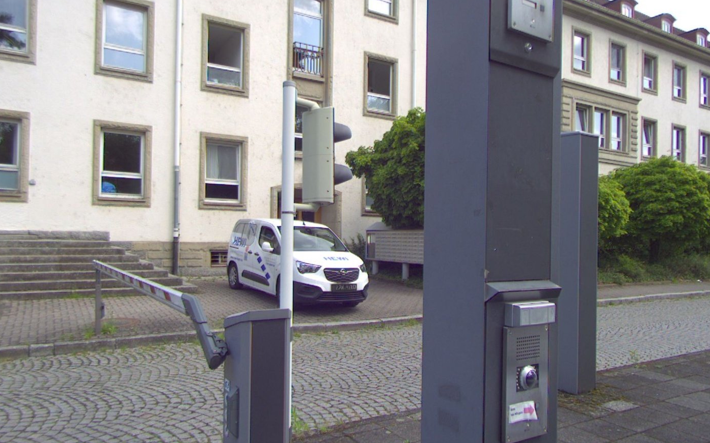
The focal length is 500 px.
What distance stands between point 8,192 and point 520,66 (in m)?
14.3

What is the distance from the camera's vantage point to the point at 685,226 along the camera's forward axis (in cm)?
1933

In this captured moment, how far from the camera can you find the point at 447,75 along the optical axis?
1.29 m

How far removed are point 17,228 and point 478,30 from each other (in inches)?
553

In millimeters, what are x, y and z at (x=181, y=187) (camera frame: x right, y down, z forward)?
(-5192, -963, 14681)

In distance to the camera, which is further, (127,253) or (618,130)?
(618,130)

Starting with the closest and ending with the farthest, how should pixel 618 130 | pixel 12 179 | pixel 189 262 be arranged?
pixel 12 179 < pixel 189 262 < pixel 618 130

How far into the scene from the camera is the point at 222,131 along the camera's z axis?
15.4m

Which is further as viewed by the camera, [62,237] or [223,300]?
[62,237]

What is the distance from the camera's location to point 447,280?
47.5ft

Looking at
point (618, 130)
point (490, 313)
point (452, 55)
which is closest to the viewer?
point (452, 55)

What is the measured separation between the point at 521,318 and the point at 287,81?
8516 mm

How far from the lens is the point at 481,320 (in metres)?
10.1

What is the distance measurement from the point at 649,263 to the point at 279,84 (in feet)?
64.2

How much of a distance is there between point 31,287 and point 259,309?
15.5 ft

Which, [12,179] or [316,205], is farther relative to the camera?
[12,179]

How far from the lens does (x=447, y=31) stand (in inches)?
51.3

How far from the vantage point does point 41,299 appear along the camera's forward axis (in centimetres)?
934

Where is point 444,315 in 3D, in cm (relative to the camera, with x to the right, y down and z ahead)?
(188, 191, 1070)

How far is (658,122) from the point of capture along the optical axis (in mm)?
29157

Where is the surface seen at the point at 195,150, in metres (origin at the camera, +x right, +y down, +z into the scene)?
(-4.82, -2.06, 14.91)

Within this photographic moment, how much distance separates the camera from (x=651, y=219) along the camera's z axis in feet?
61.8

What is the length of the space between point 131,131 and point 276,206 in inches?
508
